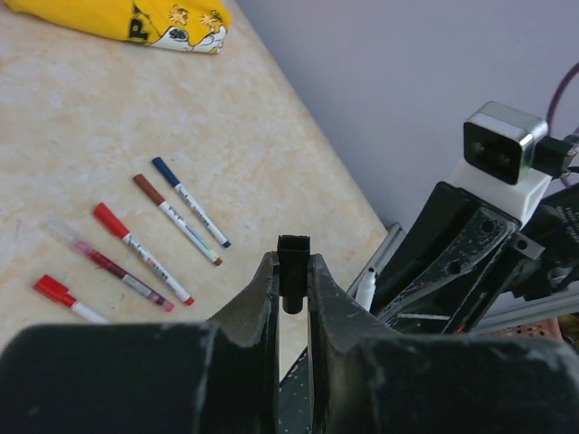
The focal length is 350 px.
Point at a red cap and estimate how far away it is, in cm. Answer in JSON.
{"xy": [103, 214], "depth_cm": 35.4}
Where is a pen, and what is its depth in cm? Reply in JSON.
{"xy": [157, 162], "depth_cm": 43.0}
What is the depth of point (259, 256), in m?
0.490
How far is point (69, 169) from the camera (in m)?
0.359
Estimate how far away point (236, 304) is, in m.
0.092
